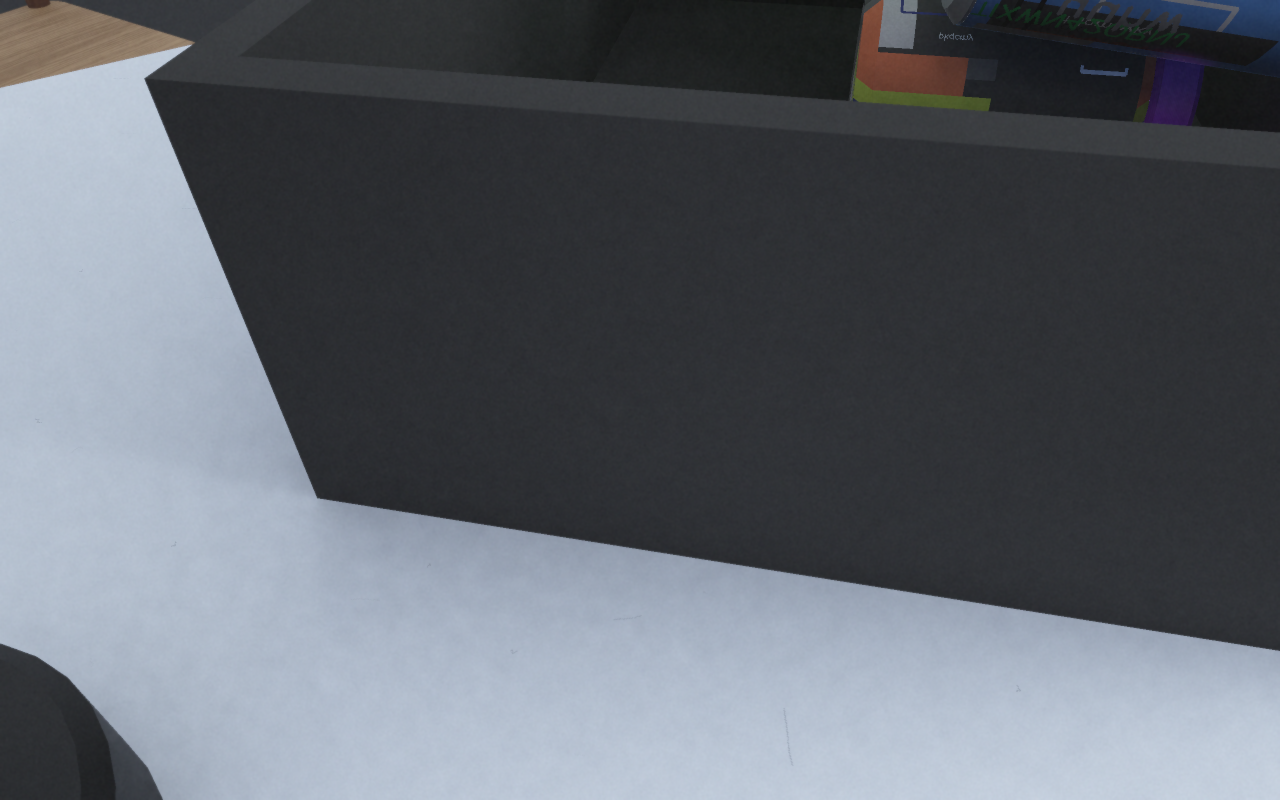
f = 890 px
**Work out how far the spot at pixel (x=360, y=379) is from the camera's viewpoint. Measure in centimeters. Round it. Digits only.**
21

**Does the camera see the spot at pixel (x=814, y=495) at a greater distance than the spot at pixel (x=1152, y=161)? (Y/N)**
Y.

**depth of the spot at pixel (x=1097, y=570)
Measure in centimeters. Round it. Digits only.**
20

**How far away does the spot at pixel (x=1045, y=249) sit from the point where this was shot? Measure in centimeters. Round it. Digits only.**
15

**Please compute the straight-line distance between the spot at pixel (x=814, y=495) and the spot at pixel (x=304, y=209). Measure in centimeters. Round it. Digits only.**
13

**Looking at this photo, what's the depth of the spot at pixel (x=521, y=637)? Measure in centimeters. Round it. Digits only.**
21

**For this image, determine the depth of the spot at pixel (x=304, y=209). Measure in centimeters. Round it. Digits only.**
18

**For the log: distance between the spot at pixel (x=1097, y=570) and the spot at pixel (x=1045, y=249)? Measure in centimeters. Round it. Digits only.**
9

